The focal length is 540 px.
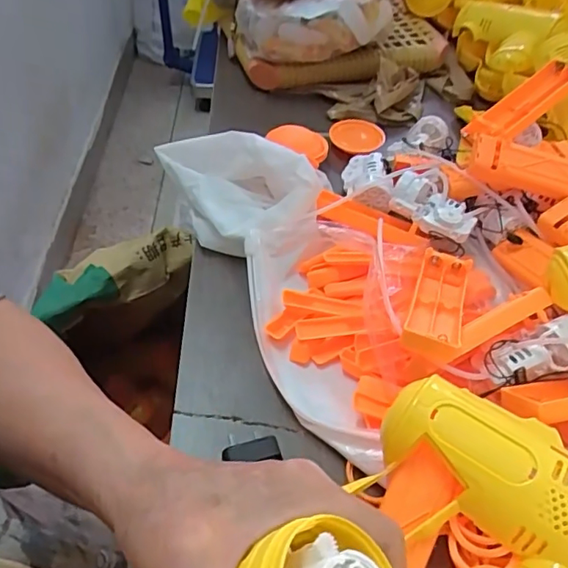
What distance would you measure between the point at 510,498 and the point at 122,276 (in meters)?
0.460

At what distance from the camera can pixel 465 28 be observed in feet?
2.106

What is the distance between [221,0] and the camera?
25.83 inches

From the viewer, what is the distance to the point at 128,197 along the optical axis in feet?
5.140

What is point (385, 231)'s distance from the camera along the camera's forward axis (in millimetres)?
424

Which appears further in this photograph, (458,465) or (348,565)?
(458,465)

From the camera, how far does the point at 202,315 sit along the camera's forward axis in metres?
0.397

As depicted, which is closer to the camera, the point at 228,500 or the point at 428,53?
the point at 228,500

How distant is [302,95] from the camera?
0.606 metres

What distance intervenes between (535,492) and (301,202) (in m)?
0.254

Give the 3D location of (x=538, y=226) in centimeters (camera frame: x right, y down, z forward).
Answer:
(19.6, -4.4, 41.6)

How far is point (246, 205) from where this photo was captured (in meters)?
0.438

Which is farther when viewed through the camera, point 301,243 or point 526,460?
point 301,243

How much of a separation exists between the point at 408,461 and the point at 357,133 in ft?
1.154

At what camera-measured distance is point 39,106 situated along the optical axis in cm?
134.2

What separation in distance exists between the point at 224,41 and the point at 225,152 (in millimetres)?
319

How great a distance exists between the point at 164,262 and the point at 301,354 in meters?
0.316

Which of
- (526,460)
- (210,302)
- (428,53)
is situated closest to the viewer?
(526,460)

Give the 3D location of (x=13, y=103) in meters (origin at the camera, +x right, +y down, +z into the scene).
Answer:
(-0.620, -0.415, 1.236)

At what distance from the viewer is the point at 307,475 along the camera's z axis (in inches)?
7.97

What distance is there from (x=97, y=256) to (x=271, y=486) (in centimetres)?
50.8

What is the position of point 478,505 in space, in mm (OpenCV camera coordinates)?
(96, 110, 268)

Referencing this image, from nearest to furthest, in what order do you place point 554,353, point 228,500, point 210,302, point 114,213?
point 228,500 < point 554,353 < point 210,302 < point 114,213
